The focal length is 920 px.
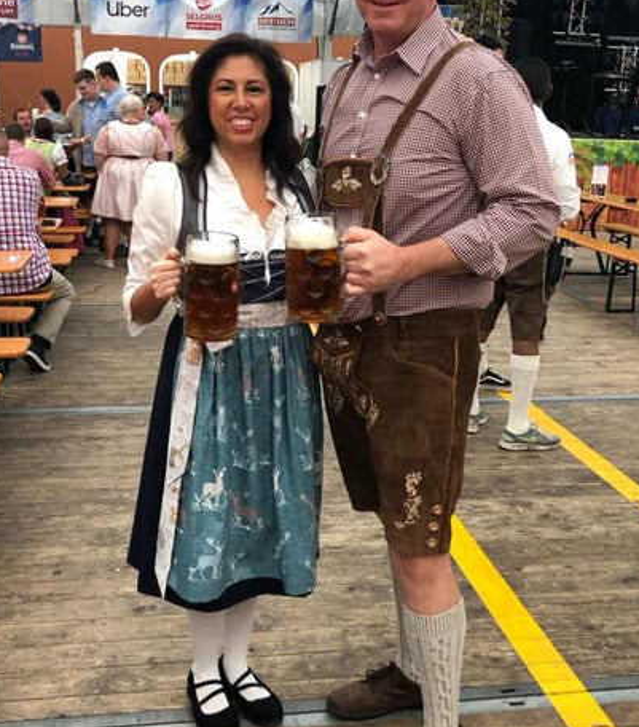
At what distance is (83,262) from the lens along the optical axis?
8705 mm

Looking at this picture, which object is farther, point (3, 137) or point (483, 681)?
point (3, 137)

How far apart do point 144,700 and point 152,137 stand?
6.48 meters

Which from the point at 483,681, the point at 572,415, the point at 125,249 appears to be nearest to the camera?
the point at 483,681

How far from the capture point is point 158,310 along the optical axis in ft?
6.05

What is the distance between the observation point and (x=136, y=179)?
799 cm

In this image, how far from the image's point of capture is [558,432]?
169 inches

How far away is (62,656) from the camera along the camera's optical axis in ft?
7.93

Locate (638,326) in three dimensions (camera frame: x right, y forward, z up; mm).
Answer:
(2313, 6669, 272)

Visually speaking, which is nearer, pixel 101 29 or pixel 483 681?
pixel 483 681

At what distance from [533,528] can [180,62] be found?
56.7 feet

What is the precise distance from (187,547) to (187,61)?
58.2ft

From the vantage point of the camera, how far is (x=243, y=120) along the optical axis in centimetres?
186

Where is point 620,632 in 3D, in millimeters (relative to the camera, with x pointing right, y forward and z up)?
(850, 2599, -757)

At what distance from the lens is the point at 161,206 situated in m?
1.85

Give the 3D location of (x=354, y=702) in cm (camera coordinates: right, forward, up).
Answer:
(8, 219, -81)

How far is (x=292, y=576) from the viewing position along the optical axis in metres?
1.96

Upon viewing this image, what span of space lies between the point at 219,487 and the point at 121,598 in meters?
1.01

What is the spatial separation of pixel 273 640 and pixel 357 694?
0.39 meters

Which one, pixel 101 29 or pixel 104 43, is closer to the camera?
pixel 101 29

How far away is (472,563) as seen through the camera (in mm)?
2997

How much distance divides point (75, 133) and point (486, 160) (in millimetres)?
8738

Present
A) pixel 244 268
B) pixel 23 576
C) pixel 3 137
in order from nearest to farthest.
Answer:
pixel 244 268 → pixel 23 576 → pixel 3 137
